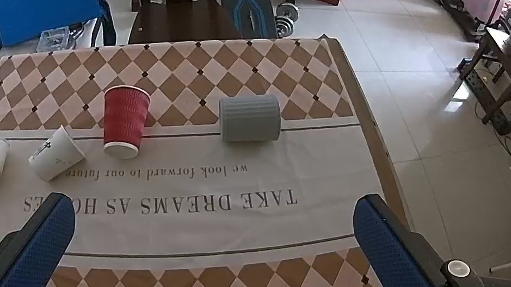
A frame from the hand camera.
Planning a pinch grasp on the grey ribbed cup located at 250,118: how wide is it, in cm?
Probably around 10.7 centimetres.
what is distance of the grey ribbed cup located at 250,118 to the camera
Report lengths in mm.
The camera is 575 millimetres from the grey ribbed cup located at 250,118.
